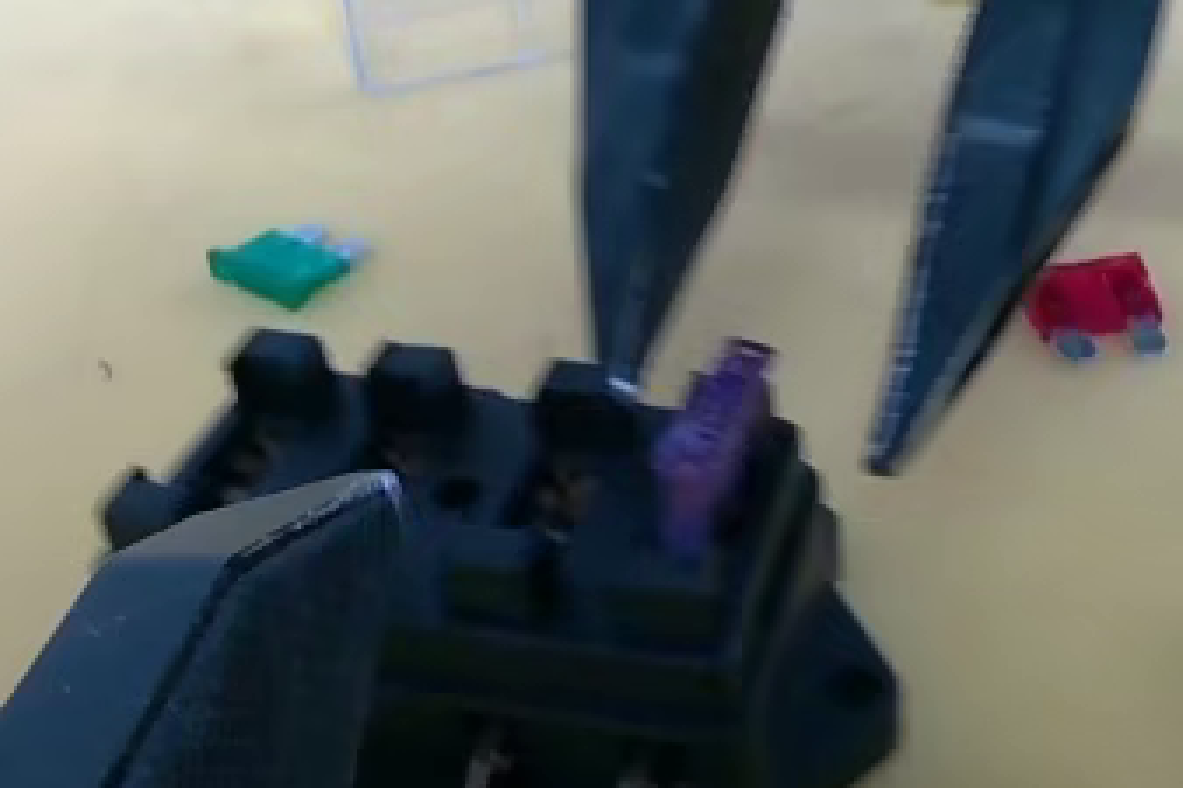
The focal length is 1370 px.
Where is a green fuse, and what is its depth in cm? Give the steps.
Position in the image: (281, 260)
Endpoints: (211, 269), (355, 269)
Size in pixels = 355 − 211 = 144 px
Actual size ≈ 2.4 cm
Depth = focal length × actual size ÷ size in pixels = 1370 × 2.4 ÷ 144 = 22.8 cm
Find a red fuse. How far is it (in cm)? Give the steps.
Position in the image: (1097, 302)
Endpoints: (1089, 259), (1098, 350)
Size in pixels = √((1098 − 1089)² + (350 − 259)²) = 91 px
Actual size ≈ 1.4 cm
Depth = focal length × actual size ÷ size in pixels = 1370 × 1.4 ÷ 91 = 21.1 cm
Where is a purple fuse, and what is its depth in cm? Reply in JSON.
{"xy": [726, 436], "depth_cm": 13.3}
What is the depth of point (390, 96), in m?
0.28
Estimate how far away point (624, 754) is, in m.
0.13
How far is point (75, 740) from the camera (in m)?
0.06
